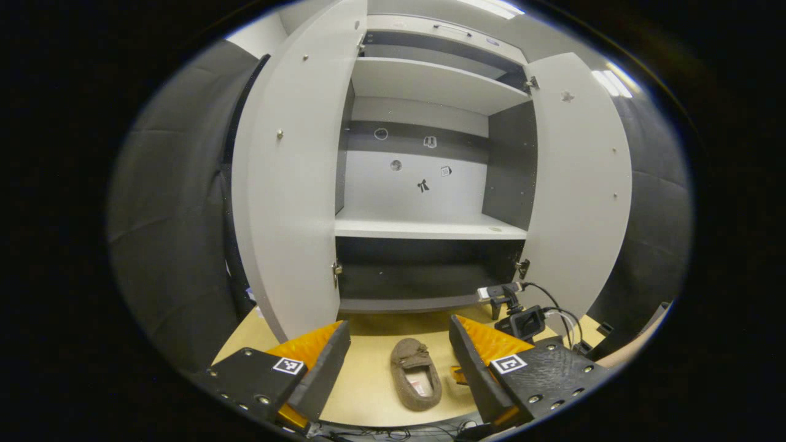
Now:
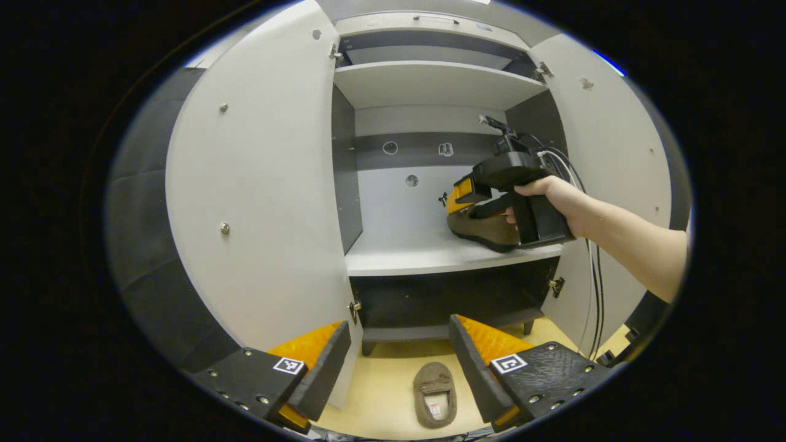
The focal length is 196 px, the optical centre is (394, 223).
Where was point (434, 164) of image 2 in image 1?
[418, 153]
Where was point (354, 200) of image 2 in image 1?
[342, 175]
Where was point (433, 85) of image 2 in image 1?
[431, 85]
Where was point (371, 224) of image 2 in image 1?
[354, 200]
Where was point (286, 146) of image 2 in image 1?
[321, 105]
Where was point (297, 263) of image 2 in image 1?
[309, 200]
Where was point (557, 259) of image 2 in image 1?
[523, 242]
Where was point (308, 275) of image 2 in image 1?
[313, 216]
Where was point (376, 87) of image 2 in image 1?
[382, 79]
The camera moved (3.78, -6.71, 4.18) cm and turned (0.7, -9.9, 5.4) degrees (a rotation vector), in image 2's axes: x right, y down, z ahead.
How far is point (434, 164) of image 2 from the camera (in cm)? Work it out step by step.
Same point in image 1: (418, 153)
Lens distortion: too large to triangulate
Depth by eye ≈ 53.0 cm
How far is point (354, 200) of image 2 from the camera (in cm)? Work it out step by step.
Same point in image 1: (342, 175)
Lens distortion: too large to triangulate
Depth by eye ≈ 49.3 cm
